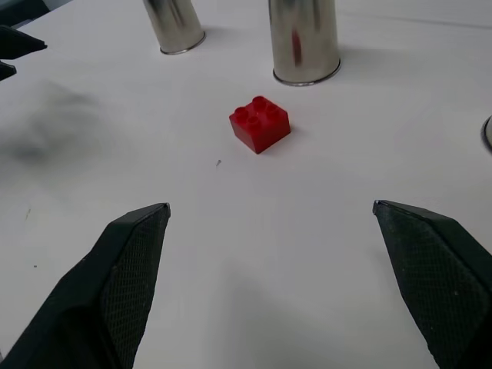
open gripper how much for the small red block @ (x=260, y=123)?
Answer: Maybe 3.6 cm.
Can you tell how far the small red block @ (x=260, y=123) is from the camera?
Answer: It's 20.6 cm away.
